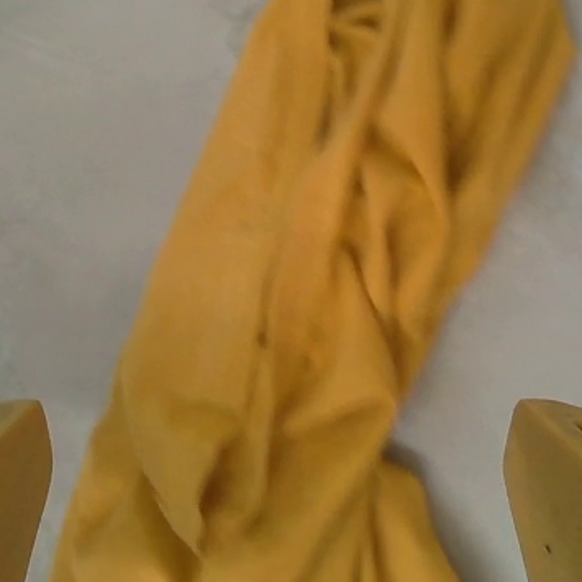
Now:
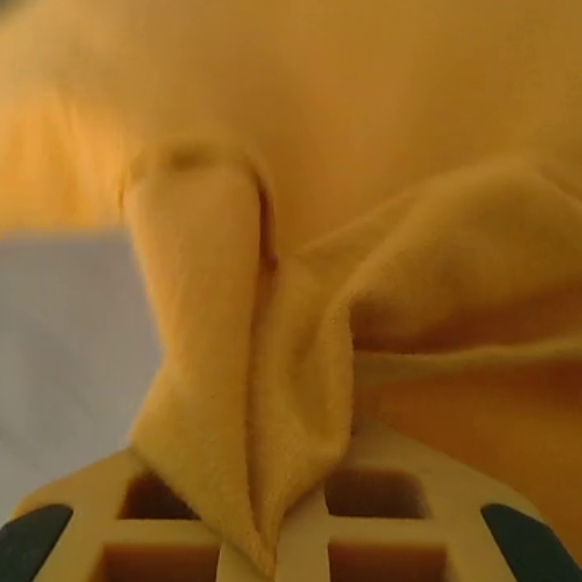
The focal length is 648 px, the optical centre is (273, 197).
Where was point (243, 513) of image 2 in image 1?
on the gripper
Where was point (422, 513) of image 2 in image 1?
on the gripper
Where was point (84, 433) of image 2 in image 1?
hidden
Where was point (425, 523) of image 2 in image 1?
on the gripper
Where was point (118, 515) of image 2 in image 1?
on the gripper
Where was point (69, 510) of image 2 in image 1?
on the gripper
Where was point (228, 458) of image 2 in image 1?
on the gripper
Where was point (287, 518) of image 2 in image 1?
on the gripper
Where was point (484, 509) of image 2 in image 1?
on the gripper
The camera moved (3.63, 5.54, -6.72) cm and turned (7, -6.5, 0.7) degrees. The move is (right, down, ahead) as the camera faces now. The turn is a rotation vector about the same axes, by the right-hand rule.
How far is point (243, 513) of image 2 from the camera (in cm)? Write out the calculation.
In image 1: it moves with the camera, so can't triangulate
Depth ≈ 6.2 cm
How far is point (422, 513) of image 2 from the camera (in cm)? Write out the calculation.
In image 1: it moves with the camera, so can't triangulate
Depth ≈ 6.7 cm
